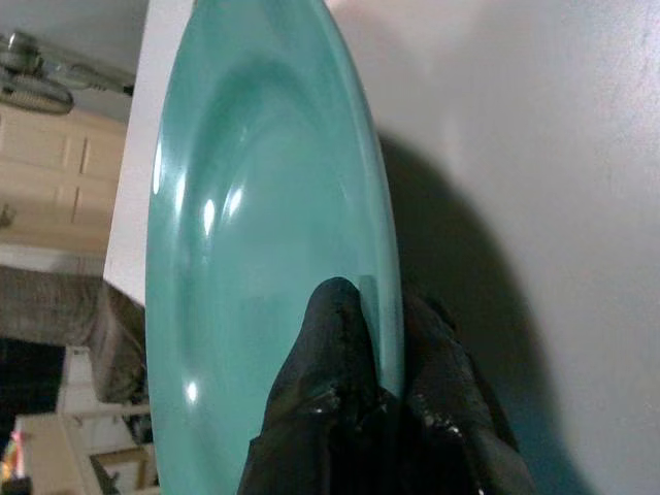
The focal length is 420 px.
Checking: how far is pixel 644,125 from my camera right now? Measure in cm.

Pixel 644,125 sits about 8.2 centimetres away.

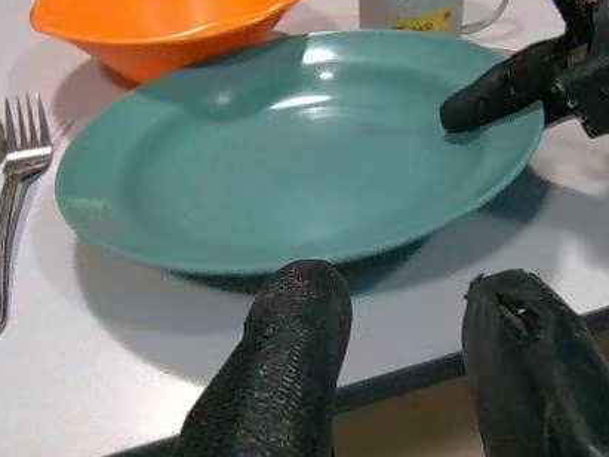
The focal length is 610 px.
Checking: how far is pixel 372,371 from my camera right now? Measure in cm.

Pixel 372,371 sits about 22.1 centimetres away.

